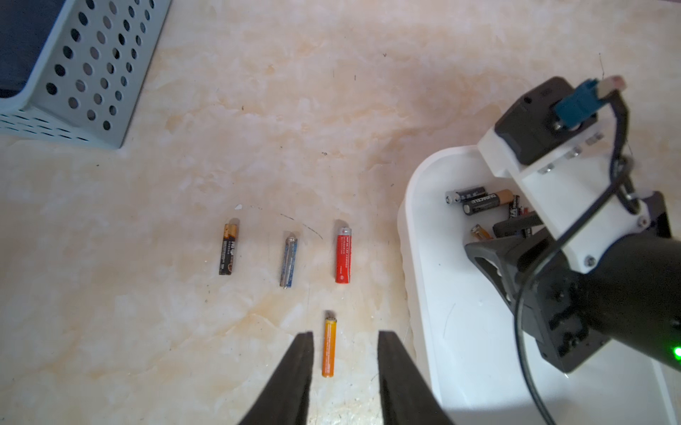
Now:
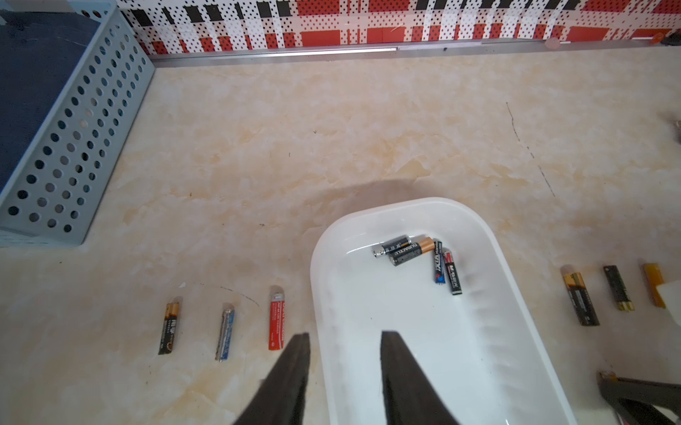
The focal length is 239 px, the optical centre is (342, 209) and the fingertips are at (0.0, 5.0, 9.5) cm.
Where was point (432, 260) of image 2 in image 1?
[508, 213]
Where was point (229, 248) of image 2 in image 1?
[289, 174]
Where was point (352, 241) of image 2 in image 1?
[434, 183]
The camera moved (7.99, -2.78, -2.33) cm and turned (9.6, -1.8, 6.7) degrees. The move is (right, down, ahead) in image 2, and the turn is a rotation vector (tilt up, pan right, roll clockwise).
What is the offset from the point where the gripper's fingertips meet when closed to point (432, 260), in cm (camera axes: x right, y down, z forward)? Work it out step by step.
In image 1: (508, 213)
Lens distortion: small
With the camera's turn undone = (508, 213) rotated by (-9.6, 1.8, -6.7) degrees = (523, 233)
Shift in x = 523 − 432 = 91 px
Pixels from centre = 523 − 342 = 181 px
Depth = (focal length × move right − pixels from centre × move ahead) ÷ shift = (239 × 7.99 − 181 × (-2.33)) ÷ 91 = (1909.61 − (-421.73)) ÷ 91 = 2331.34 ÷ 91 = 25.6 cm
Right of the camera ≈ 9.7 cm
Down from the camera ≈ 5.1 cm
Offset = (right, down, depth) − fingertips = (9.7, 5.1, 25.6) − (0.0, 5.0, 9.5) = (9.7, 0.1, 16.1) cm
If I closed now, would that point be between the fingertips? no
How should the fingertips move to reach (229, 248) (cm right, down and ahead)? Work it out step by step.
In image 1: (289, 174)
Lens distortion: small
With the camera's turn undone = (289, 174) rotated by (-9.6, 1.8, -6.7) degrees = (296, 220)
Shift in x = 296 − 229 = 67 px
Pixels from centre = 296 − 342 = -46 px
Depth = (focal length × move right − pixels from centre × move ahead) ÷ shift = (239 × 7.99 − (-46) × (-2.33)) ÷ 67 = (1909.61 − 107.18) ÷ 67 = 1802.43 ÷ 67 = 26.9 cm
Right of the camera ≈ -12.7 cm
Down from the camera ≈ 4.0 cm
Offset = (right, down, depth) − fingertips = (-12.7, 4.0, 26.9) − (0.0, 5.0, 9.5) = (-12.7, -1.0, 17.4) cm
If I closed now, would that point be between the fingertips? no
